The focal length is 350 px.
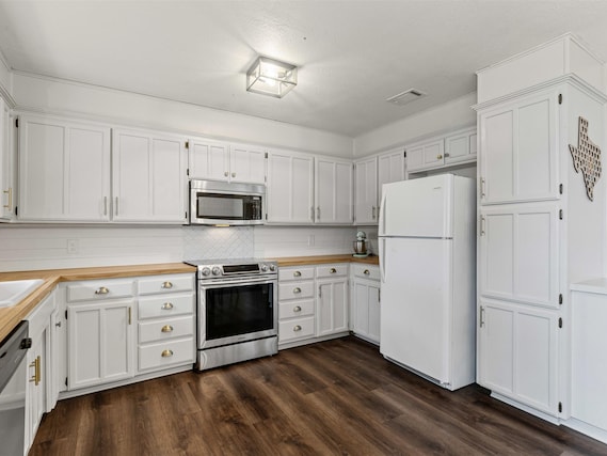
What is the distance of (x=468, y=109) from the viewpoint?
3.19 metres

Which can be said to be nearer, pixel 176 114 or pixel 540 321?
pixel 540 321

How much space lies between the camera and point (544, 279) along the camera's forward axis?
2.27 meters

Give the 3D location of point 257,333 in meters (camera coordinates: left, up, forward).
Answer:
(0.45, -1.03, 3.42)

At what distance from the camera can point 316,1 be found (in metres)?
1.94

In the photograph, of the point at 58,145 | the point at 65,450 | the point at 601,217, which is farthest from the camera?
the point at 58,145

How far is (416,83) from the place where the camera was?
9.81 feet

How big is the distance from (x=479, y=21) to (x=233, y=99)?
2218 mm

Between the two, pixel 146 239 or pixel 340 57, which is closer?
pixel 340 57

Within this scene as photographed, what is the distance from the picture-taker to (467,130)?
3.19 m

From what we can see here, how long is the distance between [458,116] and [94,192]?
3369 millimetres

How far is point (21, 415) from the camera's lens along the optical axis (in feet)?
5.14

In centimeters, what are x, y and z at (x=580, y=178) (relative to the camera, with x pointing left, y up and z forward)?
(-187, 33, 228)

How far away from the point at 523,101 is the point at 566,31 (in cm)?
45

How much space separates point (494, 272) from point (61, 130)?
360 centimetres

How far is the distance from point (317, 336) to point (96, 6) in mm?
3338

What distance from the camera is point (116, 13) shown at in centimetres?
209

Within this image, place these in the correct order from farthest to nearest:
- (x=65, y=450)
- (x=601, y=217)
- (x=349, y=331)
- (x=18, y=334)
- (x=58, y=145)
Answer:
(x=349, y=331) → (x=58, y=145) → (x=601, y=217) → (x=65, y=450) → (x=18, y=334)

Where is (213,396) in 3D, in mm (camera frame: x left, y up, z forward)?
(682, -1288, 2678)

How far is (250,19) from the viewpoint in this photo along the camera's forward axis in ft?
6.93

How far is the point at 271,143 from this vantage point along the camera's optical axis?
4.00m

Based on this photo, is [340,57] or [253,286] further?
[253,286]

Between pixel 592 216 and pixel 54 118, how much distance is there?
13.6 feet
